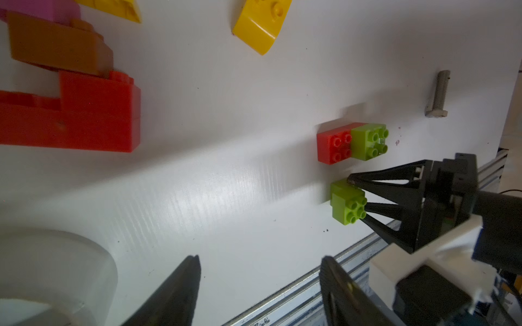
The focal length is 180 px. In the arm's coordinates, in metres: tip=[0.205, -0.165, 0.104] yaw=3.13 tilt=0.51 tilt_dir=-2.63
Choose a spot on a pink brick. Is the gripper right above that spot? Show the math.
Pink brick: pixel (55, 10)
Going straight down, the gripper lands at: (218, 198)
Error right in the image ≈ -0.081 m
Error up in the image ≈ 0.119 m
Image right, in the arm's axes = (cos(yaw), sin(yaw)) = (cos(3.13), sin(3.13)) = (-1.000, 0.012)
Image up, in the arm's axes = (-sin(yaw), cos(yaw)) = (-0.012, -1.000)
Move = error right × image right + error up × image up = -0.081 × (-1.000, 0.012) + 0.119 × (-0.012, -1.000) = (0.080, -0.120) m
Target = tip + move = (0.205, -0.165) + (0.080, -0.120) = (0.285, -0.285) m
Distance to move = √(0.080² + (-0.120)²) = 0.144 m
Lined up (within 0.02 m)? 0.144 ≥ 0.02, so no
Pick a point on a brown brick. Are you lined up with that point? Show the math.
Brown brick: pixel (51, 45)
Going straight down, the gripper lands at: (218, 198)
Error right in the image ≈ -0.084 m
Error up in the image ≈ 0.103 m
Image right, in the arm's axes = (cos(yaw), sin(yaw)) = (cos(3.13), sin(3.13)) = (-1.000, 0.012)
Image up, in the arm's axes = (-sin(yaw), cos(yaw)) = (-0.012, -1.000)
Move = error right × image right + error up × image up = -0.084 × (-1.000, 0.012) + 0.103 × (-0.012, -1.000) = (0.083, -0.104) m
Target = tip + move = (0.205, -0.165) + (0.083, -0.104) = (0.288, -0.269) m
Distance to move = √(0.083² + (-0.104)²) = 0.133 m
Lined up (within 0.02 m)? 0.133 ≥ 0.02, so no
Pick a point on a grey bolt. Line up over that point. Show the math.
Grey bolt: pixel (437, 112)
Going straight down, the gripper lands at: (218, 198)
Error right in the image ≈ 0.330 m
Error up in the image ≈ 0.079 m
Image right, in the arm's axes = (cos(yaw), sin(yaw)) = (cos(3.13), sin(3.13)) = (-1.000, 0.012)
Image up, in the arm's axes = (-sin(yaw), cos(yaw)) = (-0.012, -1.000)
Move = error right × image right + error up × image up = 0.330 × (-1.000, 0.012) + 0.079 × (-0.012, -1.000) = (-0.331, -0.075) m
Target = tip + move = (0.205, -0.165) + (-0.331, -0.075) = (-0.126, -0.240) m
Distance to move = √((-0.331)² + (-0.075)²) = 0.339 m
Lined up before moving (within 0.02 m)? 0.339 ≥ 0.02, so no
